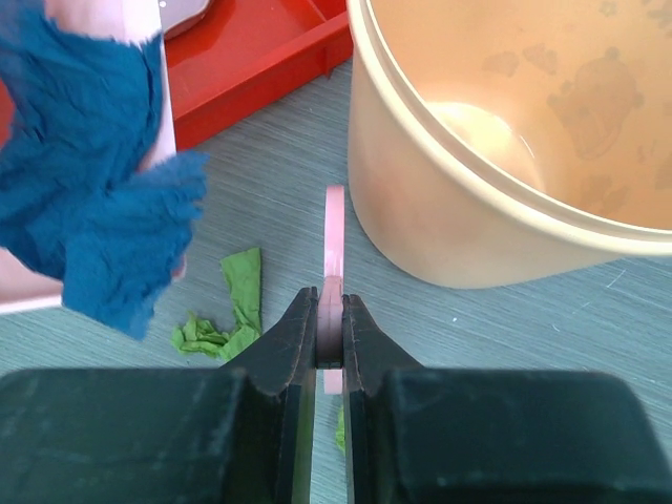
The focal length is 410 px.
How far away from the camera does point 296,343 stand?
0.094 m

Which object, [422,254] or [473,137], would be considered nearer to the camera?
[422,254]

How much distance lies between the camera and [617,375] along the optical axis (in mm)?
372

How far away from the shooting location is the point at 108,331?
361 millimetres

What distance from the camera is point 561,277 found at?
1.274 ft

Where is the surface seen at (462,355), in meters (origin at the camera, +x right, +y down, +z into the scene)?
(0.113, 0.094, 0.370)

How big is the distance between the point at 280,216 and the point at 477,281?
18.9 cm

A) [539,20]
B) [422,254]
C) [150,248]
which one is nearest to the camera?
[150,248]

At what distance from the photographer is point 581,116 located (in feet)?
1.158

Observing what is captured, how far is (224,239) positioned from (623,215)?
32.9 cm

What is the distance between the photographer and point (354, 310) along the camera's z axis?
4.73 inches

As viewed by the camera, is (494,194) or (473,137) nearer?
(494,194)

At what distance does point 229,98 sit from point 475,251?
24.2cm

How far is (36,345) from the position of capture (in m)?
0.356

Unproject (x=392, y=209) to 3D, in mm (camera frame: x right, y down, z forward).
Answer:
(34, -27, 259)

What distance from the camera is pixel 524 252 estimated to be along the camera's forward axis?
0.195 metres

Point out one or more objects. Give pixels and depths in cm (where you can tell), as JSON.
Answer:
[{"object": "orange bucket", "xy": [441, 232], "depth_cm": 22.6}, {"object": "thin pink brush", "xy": [333, 253]}, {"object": "green scrap", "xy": [246, 289], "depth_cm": 36.3}]
